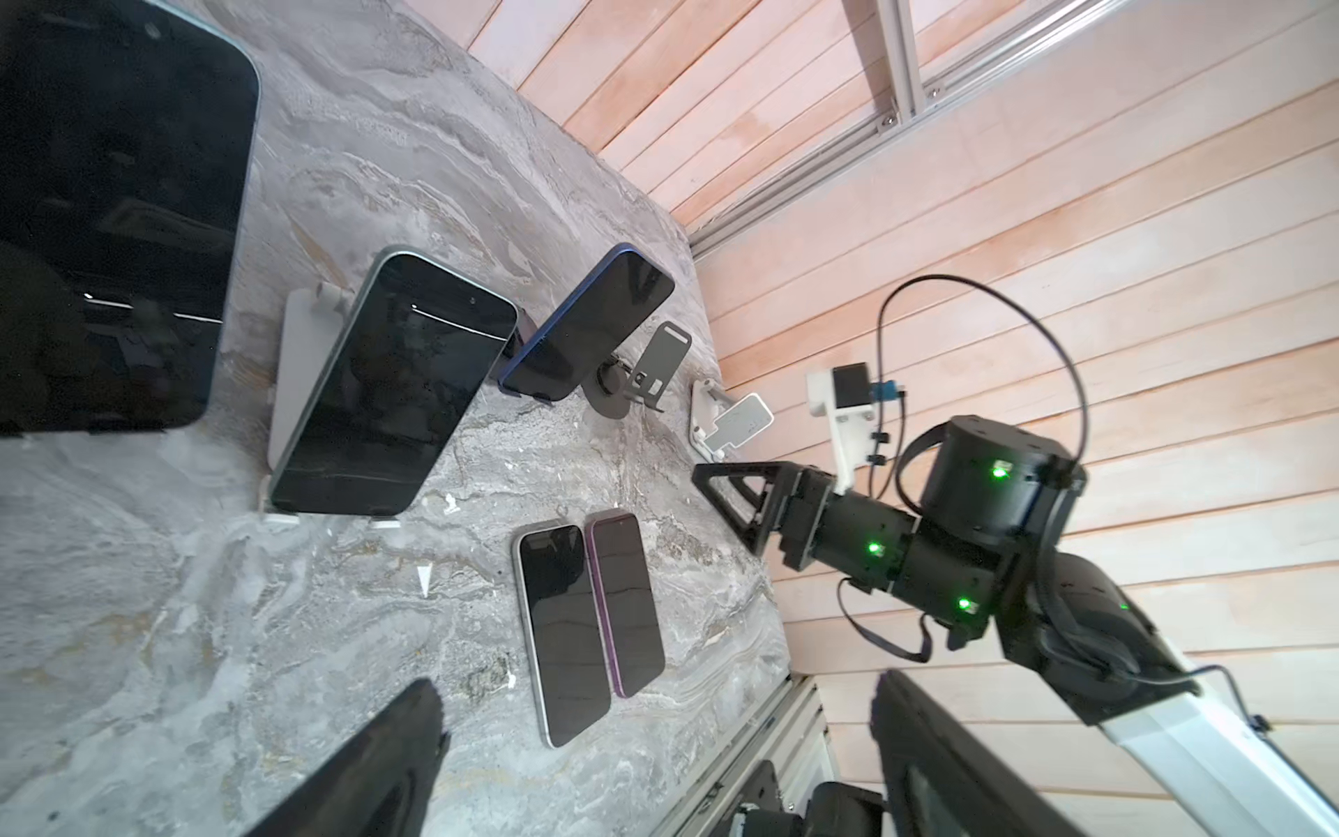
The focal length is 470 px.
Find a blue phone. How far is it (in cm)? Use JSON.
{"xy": [625, 289], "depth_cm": 34.3}
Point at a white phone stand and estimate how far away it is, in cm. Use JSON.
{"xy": [727, 423], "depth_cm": 62.9}
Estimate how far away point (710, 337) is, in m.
0.805
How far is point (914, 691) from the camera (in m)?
0.083
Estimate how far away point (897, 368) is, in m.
0.711
